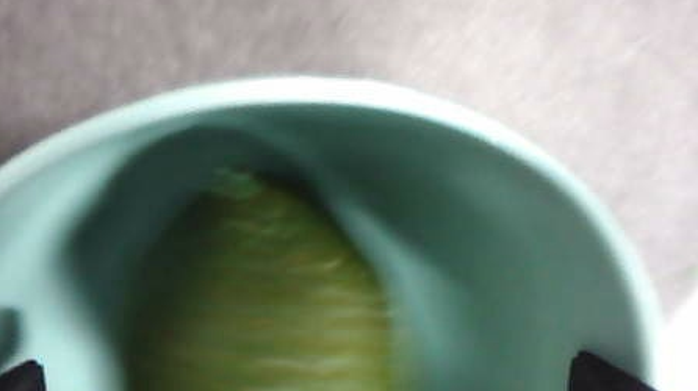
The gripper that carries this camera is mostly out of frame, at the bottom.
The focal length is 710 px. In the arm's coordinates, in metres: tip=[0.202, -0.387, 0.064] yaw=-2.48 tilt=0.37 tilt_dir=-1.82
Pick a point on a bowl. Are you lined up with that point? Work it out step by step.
Bowl: at (509, 274)
Spot straight below the gripper: (316, 376)
Error right in the picture: about 0.046 m
Error up in the picture: about 0.012 m
Picture right, in the arm's axes = (cos(yaw), sin(yaw)) = (cos(-2.48), sin(-2.48)) = (-0.789, -0.614)
Picture up, in the arm's axes = (-sin(yaw), cos(yaw)) = (0.614, -0.789)
Move = error right * picture right + error up * picture up = 0.046 * (-0.789, -0.614) + 0.012 * (0.614, -0.789) = (-0.029, -0.038) m
Goal = tip + move = (0.202, -0.387) + (-0.029, -0.038) = (0.173, -0.425) m
Length of the move = sqrt((-0.029)^2 + (-0.038)^2) = 0.048 m
Lined up (within 0.02 m)? 0.048 >= 0.02, so no
